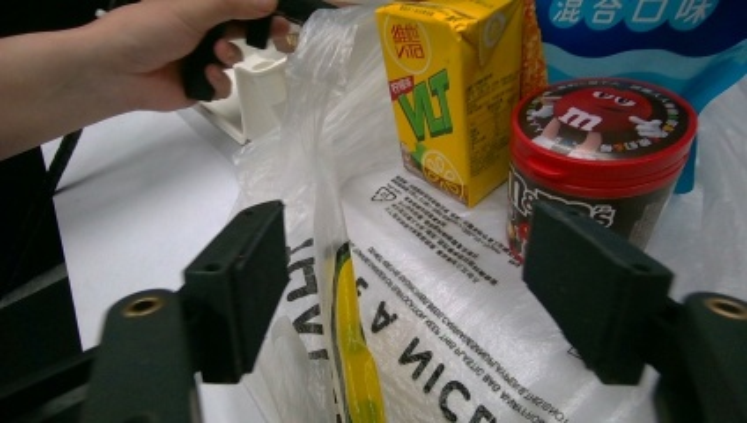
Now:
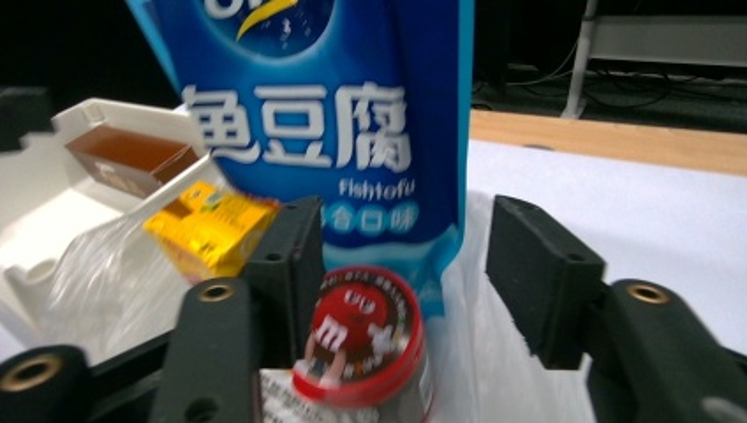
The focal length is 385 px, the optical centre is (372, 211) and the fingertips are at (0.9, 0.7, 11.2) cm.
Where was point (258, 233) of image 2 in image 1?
[502, 18]
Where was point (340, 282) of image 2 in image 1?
[584, 86]
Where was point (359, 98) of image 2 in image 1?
out of view
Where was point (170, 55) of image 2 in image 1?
out of view
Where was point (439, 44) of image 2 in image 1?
out of view
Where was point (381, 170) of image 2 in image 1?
out of view
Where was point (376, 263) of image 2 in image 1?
[627, 76]
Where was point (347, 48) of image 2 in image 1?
out of view
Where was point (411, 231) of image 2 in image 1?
[698, 29]
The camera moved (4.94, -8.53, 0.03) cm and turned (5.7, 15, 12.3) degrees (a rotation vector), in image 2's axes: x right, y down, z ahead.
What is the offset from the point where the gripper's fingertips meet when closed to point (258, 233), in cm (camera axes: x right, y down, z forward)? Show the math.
Match in image 1: (502, 18)
Lens distortion: small
Corrected for the turn = (502, 18) rotated by (-5.7, -15, -12.3) degrees = (358, 59)
Shift in y = 59 − 233 = -174 px
Pixels from centre = 59 − 211 = -152 px
Depth = (focal length × move down − pixels from centre × move ahead) / shift = (385 × (-8.53) − (-152) × 0.03) / (-174) = (-3284.05 − (-4.56)) / (-174) = -3279.49 / (-174) = 18.8 cm
Right of the camera = (x − centre x) × depth / focal length = (258 − 372) × 18.8 / 385 = -5.6 cm
Down from the camera = (y − centre y) × depth / focal length = (233 − 211) × 18.8 / 385 = 1.1 cm
From the fingertips = (right, down, depth) − fingertips = (-5.6, 1.1, 18.8) − (0.9, 0.7, 11.2) = (-6.5, 0.4, 7.6) cm
Between the fingers? no
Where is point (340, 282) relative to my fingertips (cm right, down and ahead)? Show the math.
Match in image 1: (584, 86)
Lens distortion: small
Corrected for the turn = (584, 86) rotated by (-5.7, -15, -12.3) degrees = (440, 109)
Shift in y = 109 − 282 = -173 px
Pixels from centre = 109 − 211 = -102 px
Depth = (focal length × move down − pixels from centre × move ahead) / shift = (385 × (-8.53) − (-102) × 0.03) / (-173) = (-3284.05 − (-3.06)) / (-173) = -3280.99 / (-173) = 19.0 cm
Right of the camera = (x − centre x) × depth / focal length = (340 − 372) × 19.0 / 385 = -1.6 cm
Down from the camera = (y − centre y) × depth / focal length = (282 − 211) × 19.0 / 385 = 3.5 cm
From the fingertips = (right, down, depth) − fingertips = (-1.6, 3.5, 19.0) − (0.9, 0.7, 11.2) = (-2.5, 2.8, 7.8) cm
Between the fingers? no
